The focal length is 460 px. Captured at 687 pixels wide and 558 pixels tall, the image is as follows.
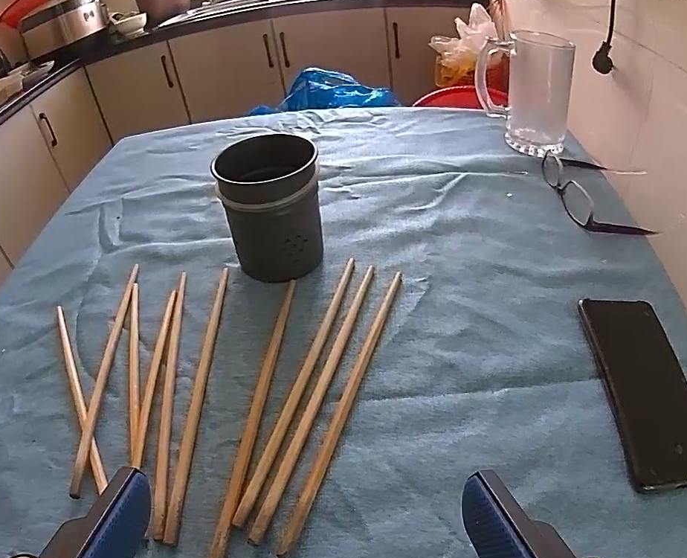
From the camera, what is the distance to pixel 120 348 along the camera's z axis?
33.3 cm

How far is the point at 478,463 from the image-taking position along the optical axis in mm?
246

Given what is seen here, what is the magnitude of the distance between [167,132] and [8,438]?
53.9cm

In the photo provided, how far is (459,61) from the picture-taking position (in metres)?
1.159

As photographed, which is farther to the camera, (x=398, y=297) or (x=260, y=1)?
(x=260, y=1)

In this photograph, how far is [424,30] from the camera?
1326mm

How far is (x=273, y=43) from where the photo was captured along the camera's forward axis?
1376mm

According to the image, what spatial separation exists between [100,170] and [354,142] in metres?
0.370

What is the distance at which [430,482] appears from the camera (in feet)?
0.790

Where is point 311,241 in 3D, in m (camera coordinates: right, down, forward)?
(-0.026, -0.030, 0.369)

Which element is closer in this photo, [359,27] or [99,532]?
[99,532]

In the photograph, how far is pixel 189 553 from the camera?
8.31 inches

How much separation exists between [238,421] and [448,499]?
14.1 cm

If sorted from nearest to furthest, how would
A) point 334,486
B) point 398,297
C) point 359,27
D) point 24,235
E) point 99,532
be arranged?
point 99,532 < point 334,486 < point 398,297 < point 24,235 < point 359,27

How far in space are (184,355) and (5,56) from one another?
1.912 metres

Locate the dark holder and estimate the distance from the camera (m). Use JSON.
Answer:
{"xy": [272, 217], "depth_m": 0.331}

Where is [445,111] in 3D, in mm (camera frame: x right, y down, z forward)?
(152, -250, 635)

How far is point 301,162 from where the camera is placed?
359mm
